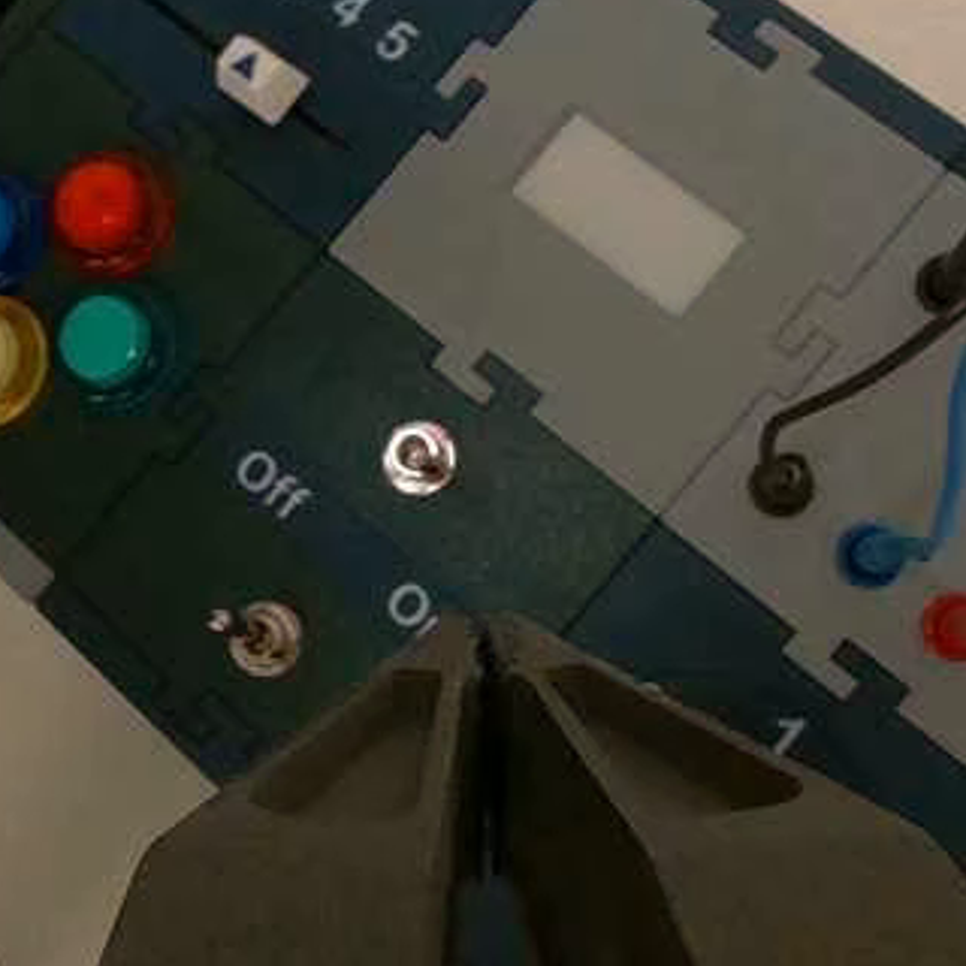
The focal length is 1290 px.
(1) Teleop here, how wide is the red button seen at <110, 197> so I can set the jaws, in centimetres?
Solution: 2.7 centimetres
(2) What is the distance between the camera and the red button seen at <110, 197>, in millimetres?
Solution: 306 millimetres
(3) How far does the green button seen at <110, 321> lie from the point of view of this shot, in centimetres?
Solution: 30.2 centimetres
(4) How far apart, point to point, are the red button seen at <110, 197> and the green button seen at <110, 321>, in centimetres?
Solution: 3.0 centimetres
